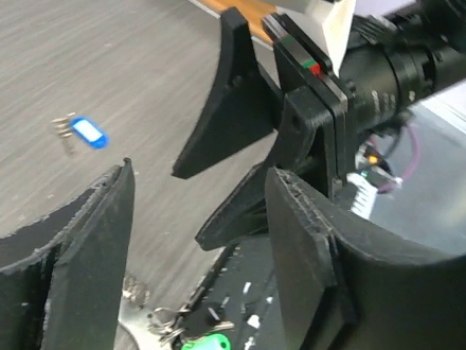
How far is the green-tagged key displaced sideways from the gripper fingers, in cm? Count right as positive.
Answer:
+0.4
